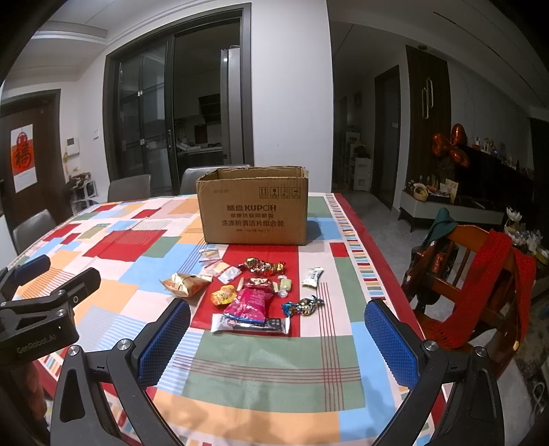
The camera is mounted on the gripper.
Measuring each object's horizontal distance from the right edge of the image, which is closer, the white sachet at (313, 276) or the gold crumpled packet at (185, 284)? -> the white sachet
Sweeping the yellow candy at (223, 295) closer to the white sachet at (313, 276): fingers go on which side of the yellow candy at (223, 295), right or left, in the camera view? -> left
